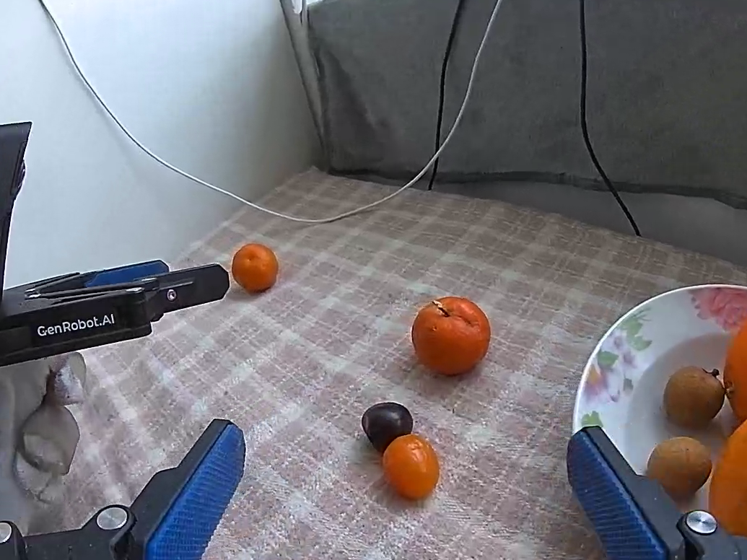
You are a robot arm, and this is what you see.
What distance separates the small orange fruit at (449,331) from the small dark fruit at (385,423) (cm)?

5.6 cm

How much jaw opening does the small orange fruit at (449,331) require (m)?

0.041 m

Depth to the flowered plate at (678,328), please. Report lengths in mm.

193 mm

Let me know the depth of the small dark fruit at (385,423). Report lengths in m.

0.200 m

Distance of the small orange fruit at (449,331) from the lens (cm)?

22.1 cm

